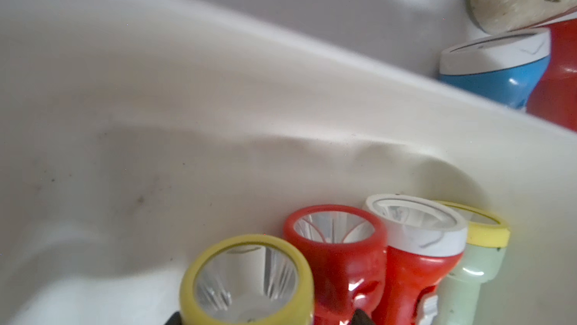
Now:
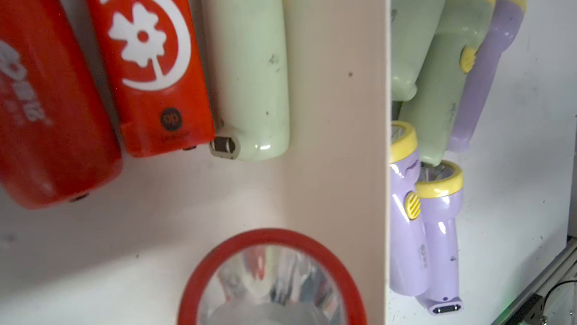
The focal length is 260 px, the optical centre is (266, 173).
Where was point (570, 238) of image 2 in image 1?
out of view
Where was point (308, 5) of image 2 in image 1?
[494, 321]
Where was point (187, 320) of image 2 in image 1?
moved
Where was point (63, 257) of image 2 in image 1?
out of view
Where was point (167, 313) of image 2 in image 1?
out of view
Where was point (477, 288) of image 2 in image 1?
out of view
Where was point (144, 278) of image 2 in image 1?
out of view
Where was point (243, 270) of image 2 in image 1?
out of view
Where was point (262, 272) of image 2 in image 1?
out of view
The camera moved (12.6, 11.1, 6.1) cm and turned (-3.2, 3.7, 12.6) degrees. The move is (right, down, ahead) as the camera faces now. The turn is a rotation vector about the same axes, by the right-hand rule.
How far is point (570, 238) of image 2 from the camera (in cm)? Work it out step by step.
In image 1: out of view, so can't triangulate
Depth by eye ≈ 53.0 cm
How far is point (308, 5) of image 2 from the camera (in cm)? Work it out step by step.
In image 1: (494, 321)
Lens distortion: small, but non-square pixels can throw off triangulation
Depth by eye ≈ 11.0 cm
